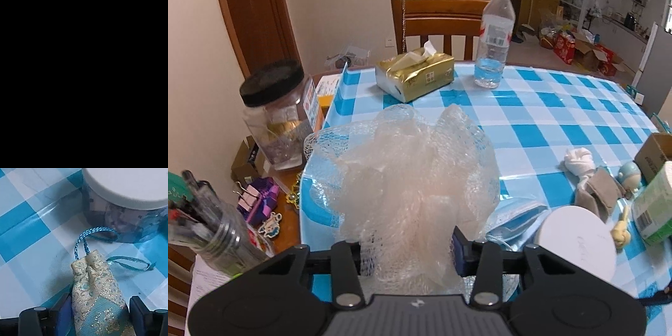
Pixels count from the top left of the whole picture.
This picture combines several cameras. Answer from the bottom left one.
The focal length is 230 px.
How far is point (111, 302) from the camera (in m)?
0.137
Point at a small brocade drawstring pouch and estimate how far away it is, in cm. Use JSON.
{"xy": [92, 282], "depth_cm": 14.6}
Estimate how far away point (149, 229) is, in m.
0.211
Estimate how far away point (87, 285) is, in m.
0.147
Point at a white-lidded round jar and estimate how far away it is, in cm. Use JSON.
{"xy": [134, 168], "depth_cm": 18.0}
